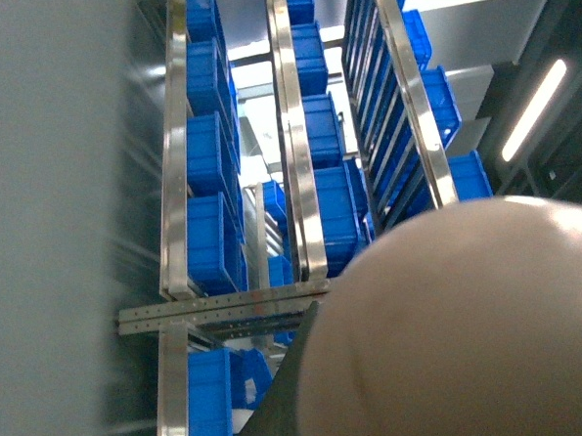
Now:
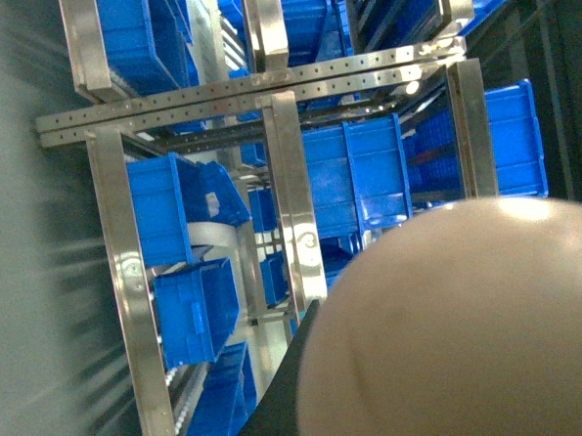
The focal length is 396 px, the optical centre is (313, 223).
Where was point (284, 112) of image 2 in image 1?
hidden
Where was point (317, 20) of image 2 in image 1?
[350, 244]
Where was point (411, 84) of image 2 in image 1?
hidden
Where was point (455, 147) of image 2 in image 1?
hidden
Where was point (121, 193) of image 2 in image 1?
[180, 381]
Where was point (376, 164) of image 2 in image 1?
hidden
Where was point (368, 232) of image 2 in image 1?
hidden
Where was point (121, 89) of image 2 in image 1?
[192, 291]
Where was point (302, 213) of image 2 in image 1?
hidden
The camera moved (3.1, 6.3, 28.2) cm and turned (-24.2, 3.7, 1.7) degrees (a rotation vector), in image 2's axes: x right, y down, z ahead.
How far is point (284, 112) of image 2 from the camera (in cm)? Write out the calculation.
In image 1: hidden, so can't triangulate
Depth by eye ≈ 121.8 cm
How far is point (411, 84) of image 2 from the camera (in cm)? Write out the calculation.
In image 1: hidden, so can't triangulate
Depth by eye ≈ 129.8 cm
